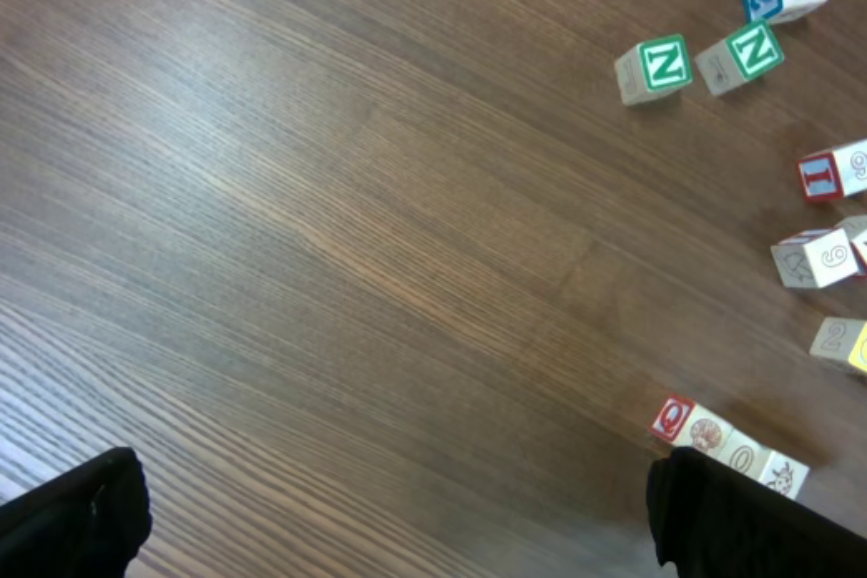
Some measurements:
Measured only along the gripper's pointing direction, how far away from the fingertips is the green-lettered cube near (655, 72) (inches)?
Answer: 10.8 inches in the pointing direction.
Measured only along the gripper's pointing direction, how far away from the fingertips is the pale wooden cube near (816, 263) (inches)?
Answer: 9.3 inches in the pointing direction.
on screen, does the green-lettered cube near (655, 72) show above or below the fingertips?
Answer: The green-lettered cube near (655, 72) appears above the fingertips in the image.
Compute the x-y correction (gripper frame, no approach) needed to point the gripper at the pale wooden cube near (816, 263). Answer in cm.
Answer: It's 25.7 centimeters right and 6.2 centimeters down in the gripper's frame.
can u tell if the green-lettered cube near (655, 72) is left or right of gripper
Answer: For the green-lettered cube near (655, 72), it's right.
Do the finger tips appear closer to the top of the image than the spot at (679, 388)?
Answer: No.
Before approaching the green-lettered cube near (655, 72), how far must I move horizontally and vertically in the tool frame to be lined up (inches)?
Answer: You'd move 5.9 inches right and 1.8 inches up.
